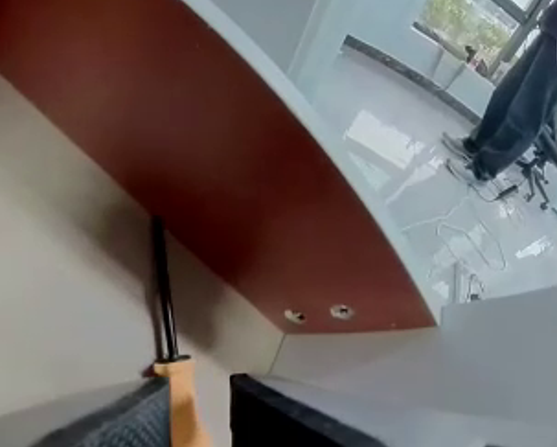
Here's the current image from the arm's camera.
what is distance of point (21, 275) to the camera Around 8.3 cm
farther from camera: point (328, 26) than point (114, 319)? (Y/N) Y
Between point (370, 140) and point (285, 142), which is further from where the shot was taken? Point (370, 140)
